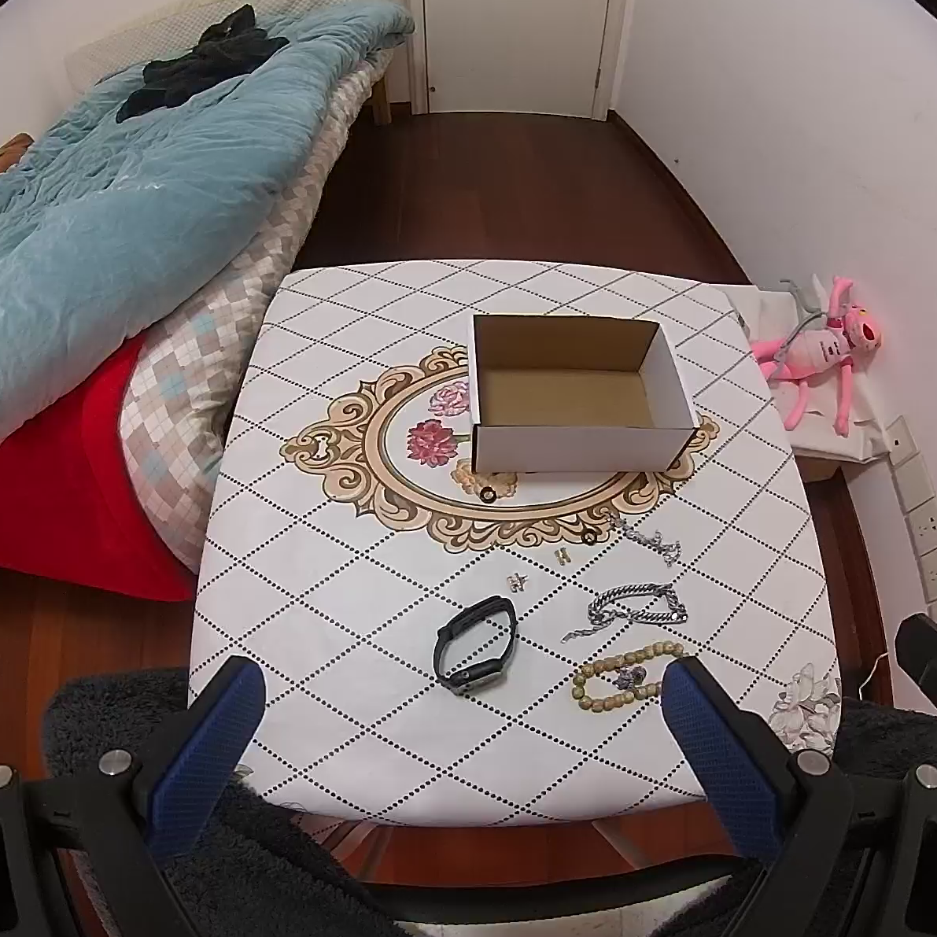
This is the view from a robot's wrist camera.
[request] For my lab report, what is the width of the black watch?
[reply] 67 mm
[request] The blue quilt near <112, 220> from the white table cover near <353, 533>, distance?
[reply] 445 mm
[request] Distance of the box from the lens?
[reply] 429 mm
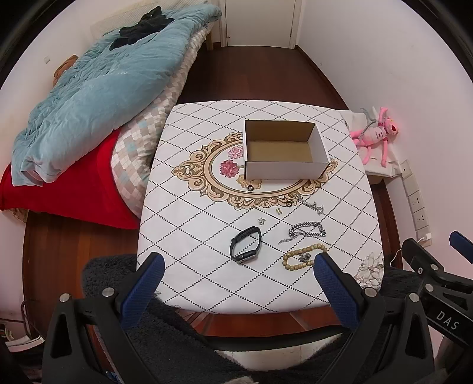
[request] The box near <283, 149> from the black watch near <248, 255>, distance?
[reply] 266 mm
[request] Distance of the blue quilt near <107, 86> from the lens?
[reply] 341 mm
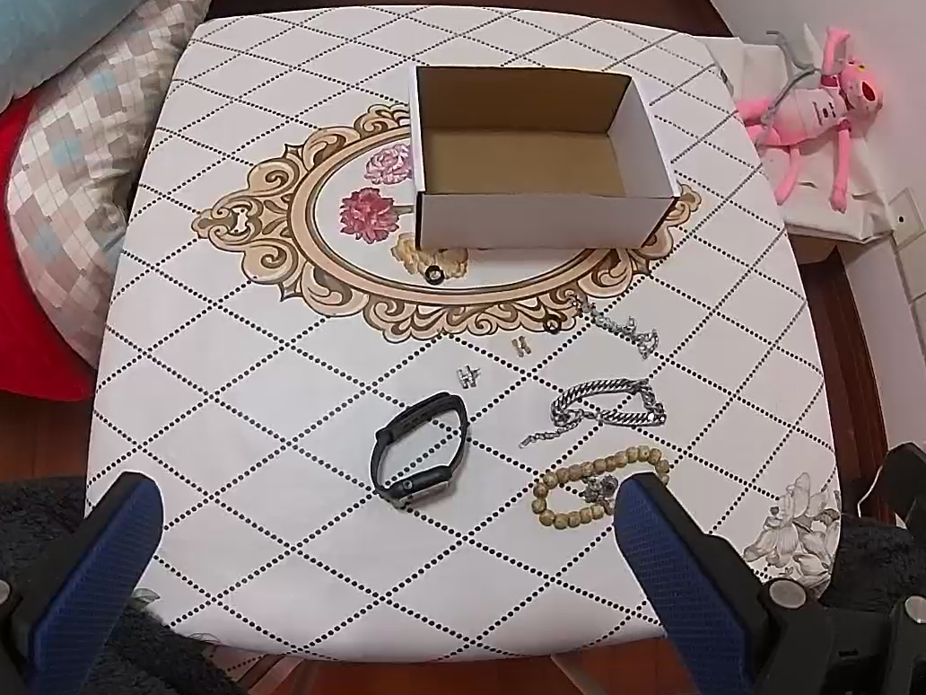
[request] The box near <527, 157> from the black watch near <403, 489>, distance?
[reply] 273 mm
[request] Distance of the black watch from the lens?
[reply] 298 mm
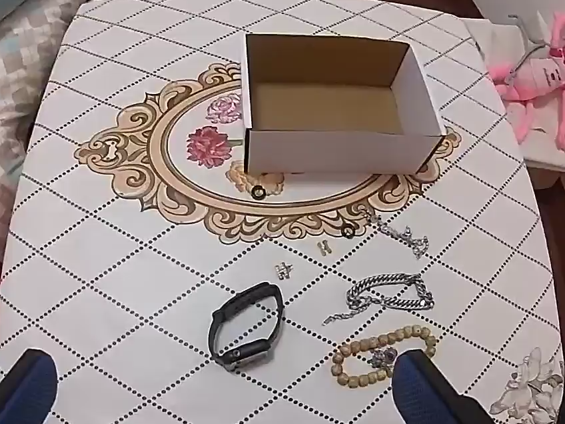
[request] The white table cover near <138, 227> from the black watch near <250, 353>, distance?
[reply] 151 mm
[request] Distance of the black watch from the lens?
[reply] 290 mm
